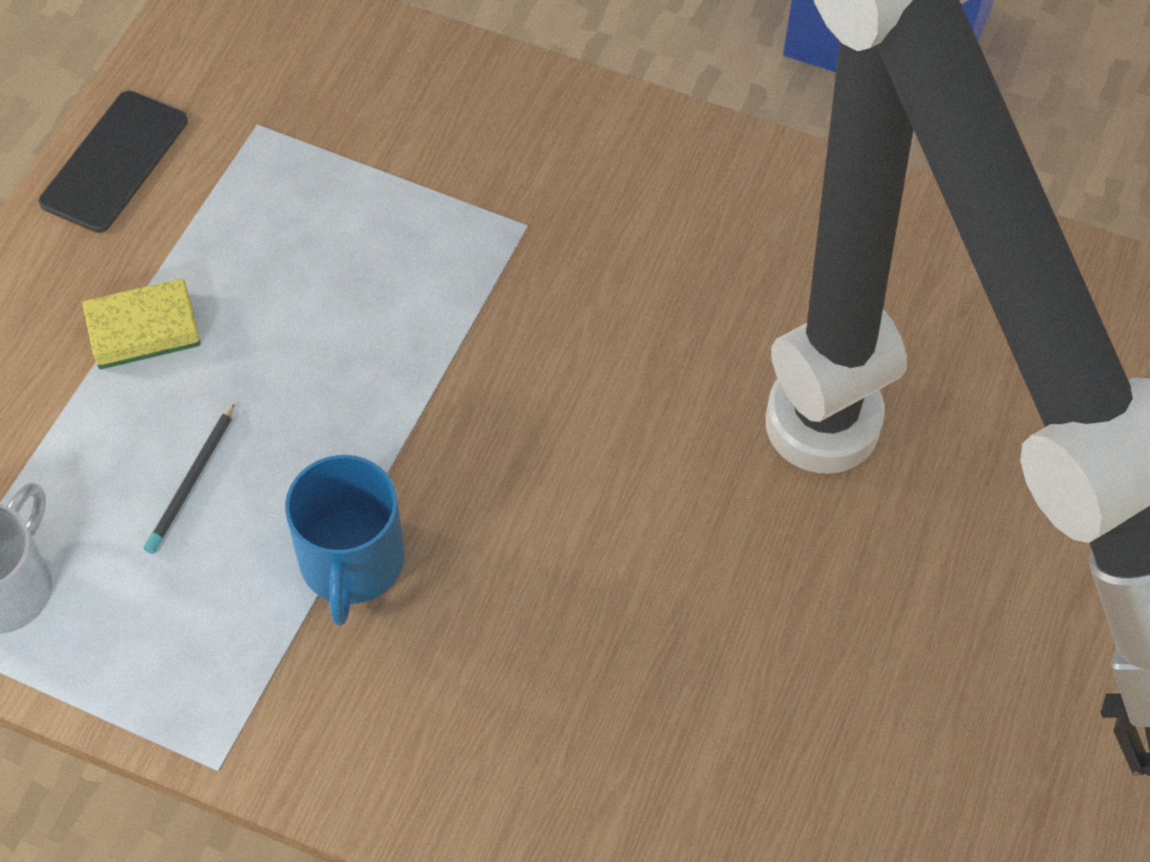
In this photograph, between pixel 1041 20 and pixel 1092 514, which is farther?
pixel 1041 20

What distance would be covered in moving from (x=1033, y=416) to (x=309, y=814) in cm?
68.0

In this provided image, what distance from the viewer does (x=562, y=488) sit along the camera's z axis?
1572mm

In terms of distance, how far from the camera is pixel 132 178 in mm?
1714

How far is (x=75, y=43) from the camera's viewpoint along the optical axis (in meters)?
2.90

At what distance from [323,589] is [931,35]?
25.64 inches

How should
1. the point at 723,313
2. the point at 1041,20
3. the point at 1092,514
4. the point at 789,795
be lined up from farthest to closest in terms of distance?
the point at 1041,20 > the point at 723,313 > the point at 789,795 > the point at 1092,514

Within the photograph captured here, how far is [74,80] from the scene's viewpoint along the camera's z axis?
9.390ft

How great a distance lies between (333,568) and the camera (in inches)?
56.82

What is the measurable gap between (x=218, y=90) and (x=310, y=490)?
0.47 meters

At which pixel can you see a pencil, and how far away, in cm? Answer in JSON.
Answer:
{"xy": [188, 482], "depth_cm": 155.7}

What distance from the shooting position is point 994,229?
1145 millimetres

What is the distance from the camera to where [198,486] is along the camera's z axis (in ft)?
5.14

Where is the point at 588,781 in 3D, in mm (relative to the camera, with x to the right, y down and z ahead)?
(10, 264, 1447)

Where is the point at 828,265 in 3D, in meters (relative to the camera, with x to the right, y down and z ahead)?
(0.183, -0.120, 1.387)

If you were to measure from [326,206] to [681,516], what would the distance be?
0.44 m

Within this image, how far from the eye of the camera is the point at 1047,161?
9.215ft

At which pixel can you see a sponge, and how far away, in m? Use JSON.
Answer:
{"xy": [141, 324], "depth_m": 1.614}

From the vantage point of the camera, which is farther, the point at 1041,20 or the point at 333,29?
the point at 1041,20
